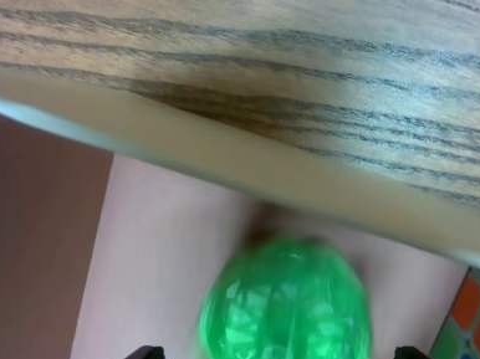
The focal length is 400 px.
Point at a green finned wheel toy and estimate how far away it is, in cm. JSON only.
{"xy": [284, 317], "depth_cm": 12.6}
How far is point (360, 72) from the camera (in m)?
0.129
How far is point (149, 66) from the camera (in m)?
0.134
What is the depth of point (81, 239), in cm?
13.2
